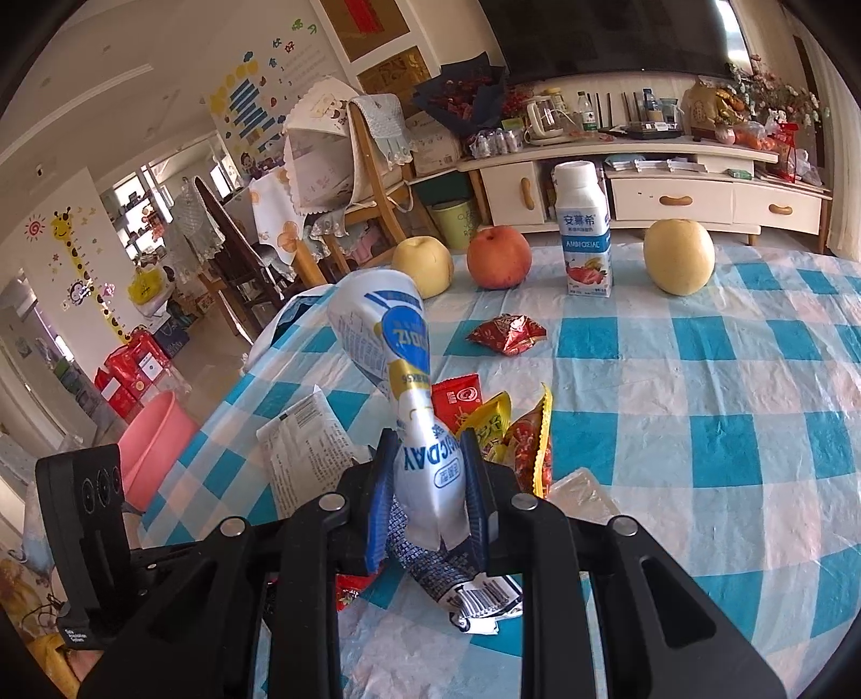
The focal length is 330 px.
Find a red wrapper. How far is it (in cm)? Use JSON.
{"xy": [506, 333], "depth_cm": 28.2}
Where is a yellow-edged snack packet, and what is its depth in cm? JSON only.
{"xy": [527, 437], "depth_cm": 16.8}
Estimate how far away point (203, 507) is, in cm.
26.7
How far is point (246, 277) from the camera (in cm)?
140.6
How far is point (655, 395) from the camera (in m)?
0.204
